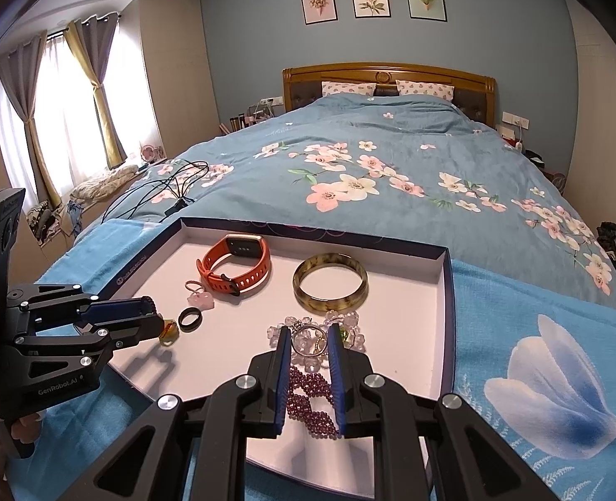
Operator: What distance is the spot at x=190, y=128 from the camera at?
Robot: About 2.25 m.
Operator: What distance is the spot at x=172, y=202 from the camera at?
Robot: About 0.69 m.
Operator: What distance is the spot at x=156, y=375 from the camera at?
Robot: About 0.15 m.
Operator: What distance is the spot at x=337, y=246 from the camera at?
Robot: About 0.23 m.
